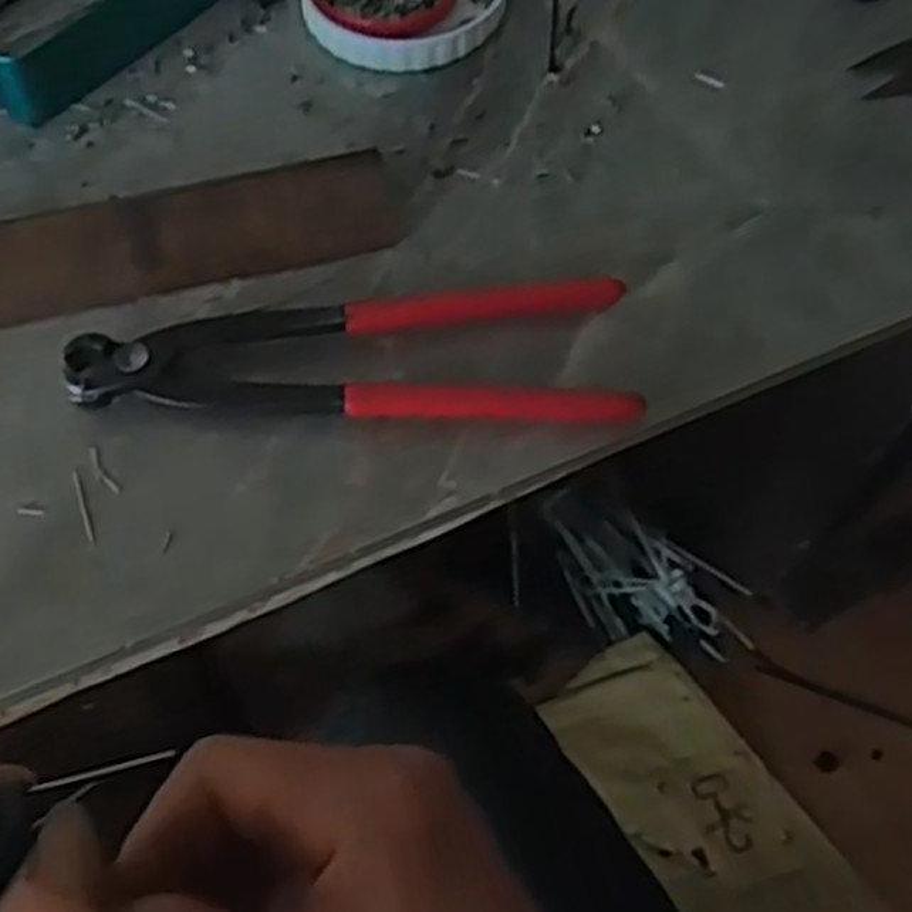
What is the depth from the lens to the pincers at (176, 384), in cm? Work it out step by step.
Edges: (69, 399), (641, 399)
True size across the line of sight ~ 20.1 cm
Apparent size = 641 - 69 = 572 px
Focal length ~ 1140 px
Depth = focal length * true size / apparent size = 1140 * 20.1 / 572 = 40.1 cm
